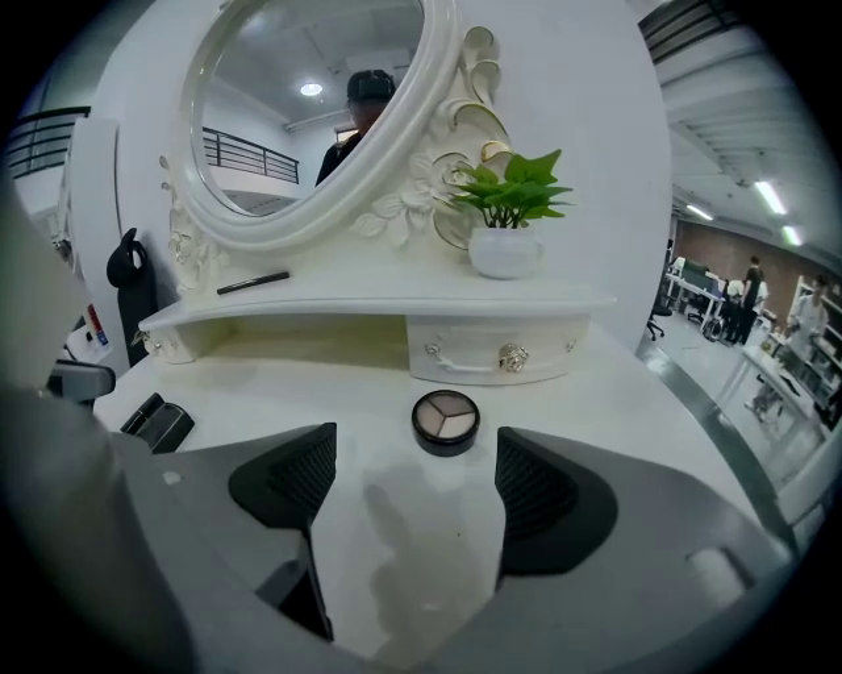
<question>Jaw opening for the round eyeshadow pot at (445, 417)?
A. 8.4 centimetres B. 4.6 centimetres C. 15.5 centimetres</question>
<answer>B.</answer>
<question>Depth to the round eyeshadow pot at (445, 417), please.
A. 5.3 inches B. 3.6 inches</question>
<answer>A.</answer>
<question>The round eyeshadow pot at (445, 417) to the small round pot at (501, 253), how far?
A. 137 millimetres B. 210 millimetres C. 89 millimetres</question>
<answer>A.</answer>
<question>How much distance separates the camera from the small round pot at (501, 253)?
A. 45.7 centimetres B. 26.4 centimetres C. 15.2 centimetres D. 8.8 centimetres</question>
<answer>C.</answer>
